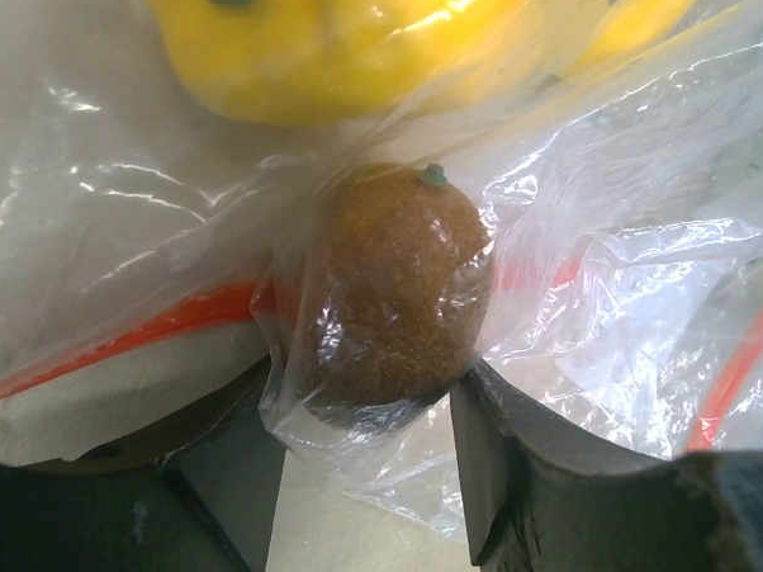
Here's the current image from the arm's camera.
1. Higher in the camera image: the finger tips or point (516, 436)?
The finger tips
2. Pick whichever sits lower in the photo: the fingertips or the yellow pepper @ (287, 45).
The fingertips
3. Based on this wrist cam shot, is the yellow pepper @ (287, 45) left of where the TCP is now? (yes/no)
Yes
